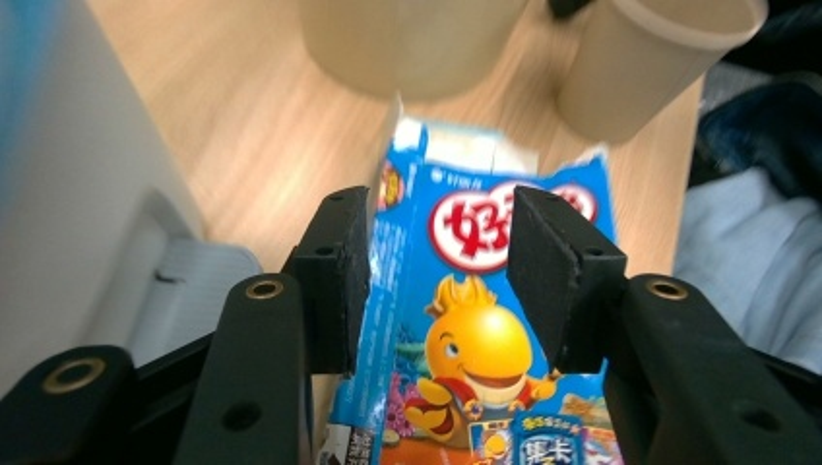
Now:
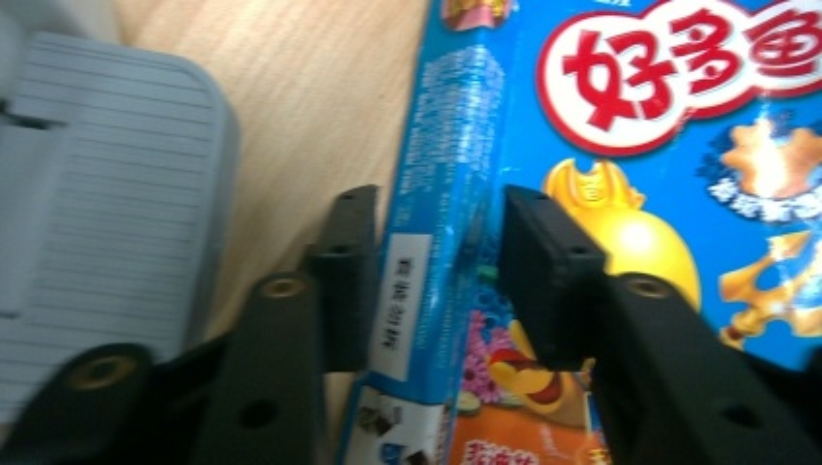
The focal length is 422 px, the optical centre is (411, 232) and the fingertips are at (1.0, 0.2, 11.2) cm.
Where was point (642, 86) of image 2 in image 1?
[491, 232]
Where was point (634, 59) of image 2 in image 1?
[486, 216]
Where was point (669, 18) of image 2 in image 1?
[504, 193]
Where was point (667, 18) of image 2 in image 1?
[503, 193]
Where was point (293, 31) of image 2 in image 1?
[294, 223]
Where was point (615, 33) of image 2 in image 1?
[474, 202]
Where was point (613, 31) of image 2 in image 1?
[473, 200]
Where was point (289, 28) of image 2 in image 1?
[292, 221]
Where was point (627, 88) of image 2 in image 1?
[482, 233]
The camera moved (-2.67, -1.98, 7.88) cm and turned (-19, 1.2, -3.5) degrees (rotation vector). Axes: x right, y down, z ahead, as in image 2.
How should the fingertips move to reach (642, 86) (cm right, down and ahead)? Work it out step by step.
Match in image 1: (491, 232)
Lens distortion: small
With the camera's turn undone = (491, 232) rotated by (19, -1.2, 3.5) degrees = (490, 92)
Disparity in x = 490 - 642 = -152 px
Pixels from centre = 490 - 411 = 79 px
Depth = (focal length * move right - pixels from centre * move ahead) / disparity = (422 * (-2.67) - 79 * 7.88) / (-152) = (-1126.74 - 622.52) / (-152) = -1749.26 / (-152) = 11.5 cm
Right of the camera = (x - centre x) * depth / focal length = (642 - 411) * 11.5 / 422 = 6.3 cm
Down from the camera = (y - centre y) * depth / focal length = (86 - 232) * 11.5 / 422 = -4.0 cm
Offset = (right, down, depth) - fingertips = (6.3, -4.0, 11.5) - (1.0, 0.2, 11.2) = (5.3, -4.2, 0.3) cm
Would closing now pinch that exact spot? no
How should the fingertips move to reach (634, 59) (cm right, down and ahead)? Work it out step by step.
Match in image 1: (486, 216)
Lens distortion: small
With the camera's turn undone = (486, 216) rotated by (19, -1.2, 3.5) degrees = (487, 74)
Disparity in x = 487 - 634 = -147 px
Pixels from centre = 487 - 411 = 76 px
Depth = (focal length * move right - pixels from centre * move ahead) / disparity = (422 * (-2.67) - 76 * 7.88) / (-147) = (-1126.74 - 598.88) / (-147) = -1725.62 / (-147) = 11.7 cm
Right of the camera = (x - centre x) * depth / focal length = (634 - 411) * 11.7 / 422 = 6.2 cm
Down from the camera = (y - centre y) * depth / focal length = (59 - 232) * 11.7 / 422 = -4.8 cm
Offset = (right, down, depth) - fingertips = (6.2, -4.8, 11.7) - (1.0, 0.2, 11.2) = (5.2, -5.0, 0.5) cm
Would closing now pinch that exact spot? no
